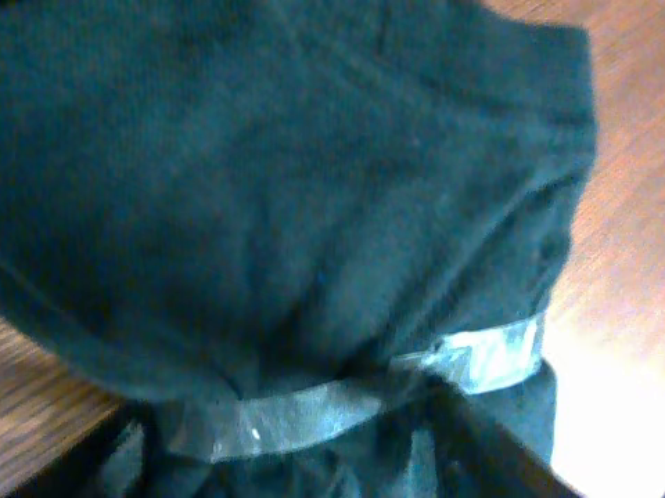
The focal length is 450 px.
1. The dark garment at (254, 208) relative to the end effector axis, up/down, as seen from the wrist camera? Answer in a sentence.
In end-effector coordinates, the vertical delta from the gripper's pointing axis to the dark garment at (254, 208) is 4.1 cm up.
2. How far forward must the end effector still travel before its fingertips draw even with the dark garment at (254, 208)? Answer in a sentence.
Counting only the direction the gripper points, the dark garment at (254, 208) is ahead of the jaw tips by 1.2 cm.
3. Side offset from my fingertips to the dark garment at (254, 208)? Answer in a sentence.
The left-right offset of the dark garment at (254, 208) with respect to the end effector is 0.4 cm left.
